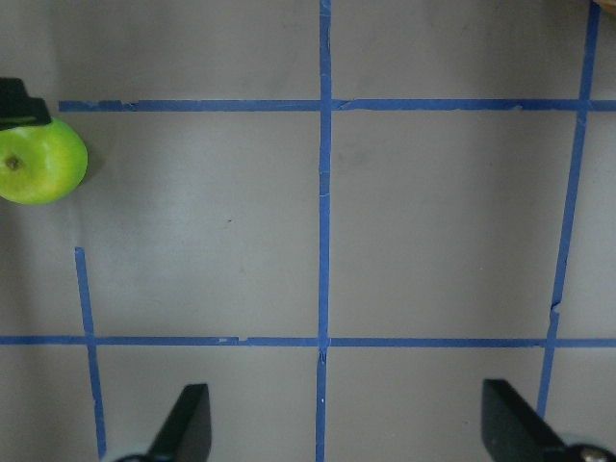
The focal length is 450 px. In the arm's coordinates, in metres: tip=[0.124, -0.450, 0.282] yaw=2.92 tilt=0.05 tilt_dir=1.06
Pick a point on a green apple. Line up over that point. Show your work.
Green apple: pixel (43, 158)
Spot straight below the gripper: (327, 241)
Offset right in the picture ≈ -0.234 m
Offset up in the picture ≈ 0.087 m
Picture right, in the arm's axes = (cos(yaw), sin(yaw)) = (cos(2.92), sin(2.92)) = (-0.976, 0.220)
Picture up, in the arm's axes = (-sin(yaw), cos(yaw)) = (-0.220, -0.976)
Move = offset right · picture right + offset up · picture up = -0.234 · (-0.976, 0.220) + 0.087 · (-0.220, -0.976) = (0.209, -0.136) m
New position = tip + move = (0.124, -0.450) + (0.209, -0.136) = (0.333, -0.586) m
Length of the move = √(0.209² + (-0.136)²) = 0.249 m
Lined up before the move (within 0.02 m)? 0.249 ≥ 0.02, so no
